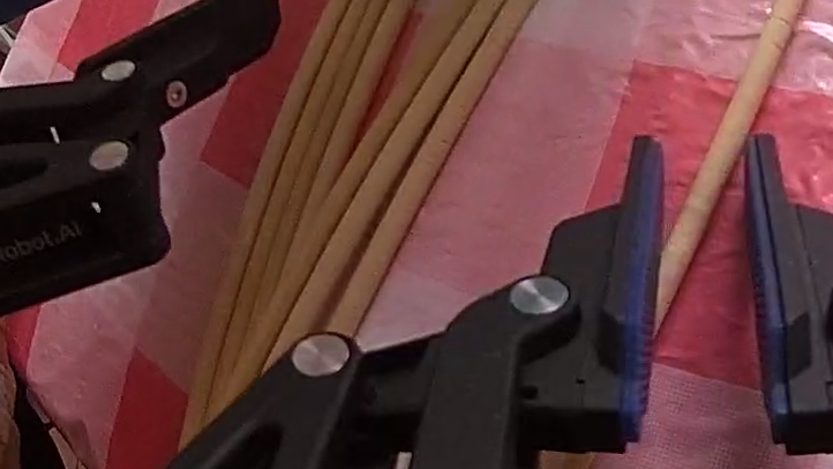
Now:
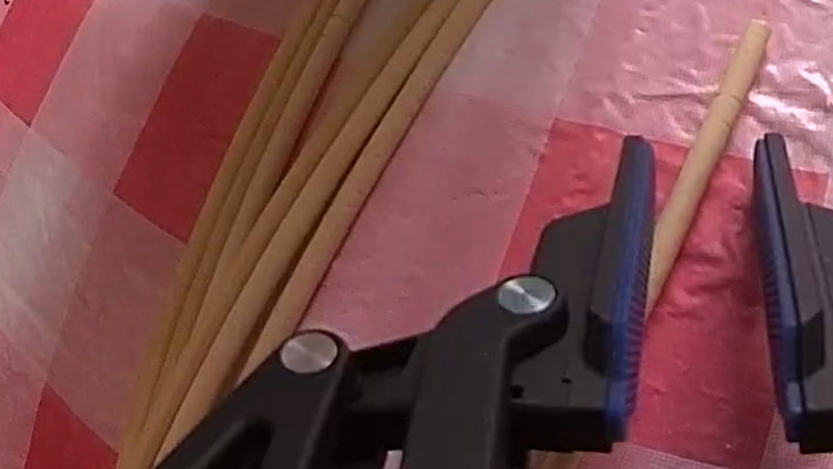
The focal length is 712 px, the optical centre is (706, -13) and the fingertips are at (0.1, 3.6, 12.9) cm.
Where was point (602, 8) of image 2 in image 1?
out of view
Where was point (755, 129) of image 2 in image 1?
[828, 67]
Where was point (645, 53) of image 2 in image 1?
out of view
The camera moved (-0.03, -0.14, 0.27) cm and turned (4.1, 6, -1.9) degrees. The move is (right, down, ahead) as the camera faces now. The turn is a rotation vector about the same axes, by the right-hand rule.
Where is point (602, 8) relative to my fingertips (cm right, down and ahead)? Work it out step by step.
Match in image 1: out of view, so can't triangulate
Depth by eye ≈ 15.3 cm
Right of the camera = (x - centre x) · depth / focal length = (602 - 706) · 15.3 / 712 = -2.2 cm
Down from the camera = (y - centre y) · depth / focal length = (8 - (-13)) · 15.3 / 712 = 0.5 cm
From the fingertips = (right, down, depth) - fingertips = (-2.2, 0.5, 15.3) - (0.1, 3.6, 12.9) = (-2.3, -3.1, 2.4) cm
Is that point where the fingertips would close? no
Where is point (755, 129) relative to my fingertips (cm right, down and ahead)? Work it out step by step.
Match in image 1: (828, 67)
Lens distortion: small
Corrected for the turn = (828, 67) rotated by (-4.1, -6, 1.9) degrees = (750, 121)
Parallax in y = 121 - 129 = -8 px, too small to triangulate
Depth by eye ≈ 13.5 cm
Right of the camera = (x - centre x) · depth / focal length = (755 - 706) · 13.5 / 712 = 0.9 cm
Down from the camera = (y - centre y) · depth / focal length = (129 - (-13)) · 13.5 / 712 = 2.7 cm
From the fingertips = (right, down, depth) - fingertips = (0.9, 2.7, 13.5) - (0.1, 3.6, 12.9) = (0.8, -0.9, 0.6) cm
Is that point where the fingertips would close? maybe
